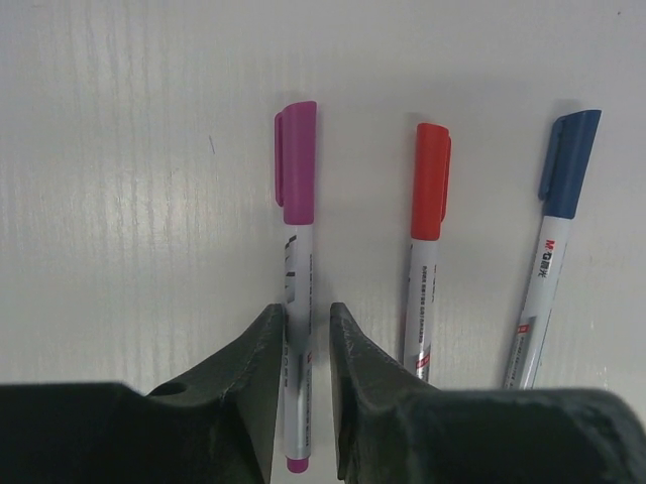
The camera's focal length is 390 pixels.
From the camera, which is not to the left of the other, the purple cap at x=295, y=123 or the pen at x=572, y=130? Format: JSON
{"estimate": "the pen"}
Splitting the picture with one vertical line so the purple cap at x=295, y=123 and the pen at x=572, y=130 land on different sides, which side gets the pen at x=572, y=130: right or left? Format: JSON
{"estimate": "right"}
